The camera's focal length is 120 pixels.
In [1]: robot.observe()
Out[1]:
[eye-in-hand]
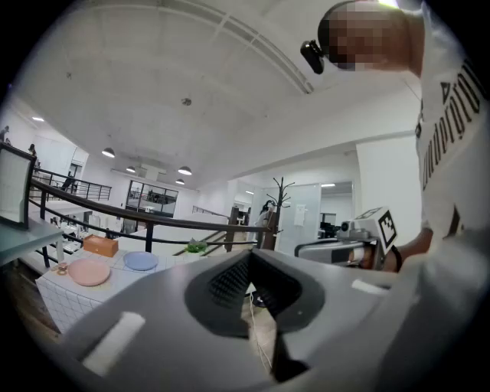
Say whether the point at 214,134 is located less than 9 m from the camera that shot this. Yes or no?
yes

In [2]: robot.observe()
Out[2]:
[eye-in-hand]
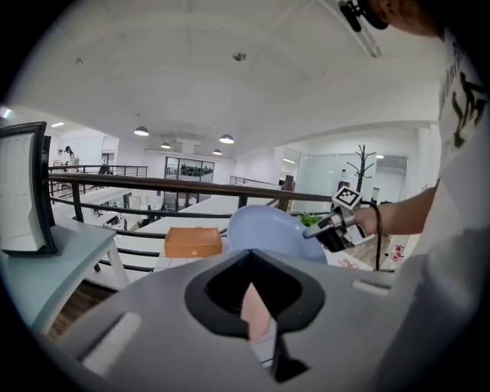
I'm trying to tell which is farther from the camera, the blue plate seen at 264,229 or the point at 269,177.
the point at 269,177

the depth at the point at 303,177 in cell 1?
3.49 m

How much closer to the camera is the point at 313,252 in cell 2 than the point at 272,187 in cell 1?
4.34 m

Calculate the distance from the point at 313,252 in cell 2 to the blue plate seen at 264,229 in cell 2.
0.17 m

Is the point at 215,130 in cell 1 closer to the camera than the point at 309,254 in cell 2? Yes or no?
no

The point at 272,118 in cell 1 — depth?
2.30 m

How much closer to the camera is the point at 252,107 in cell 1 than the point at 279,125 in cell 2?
0.49 m

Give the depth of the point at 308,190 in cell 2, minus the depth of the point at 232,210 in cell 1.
1.18 m

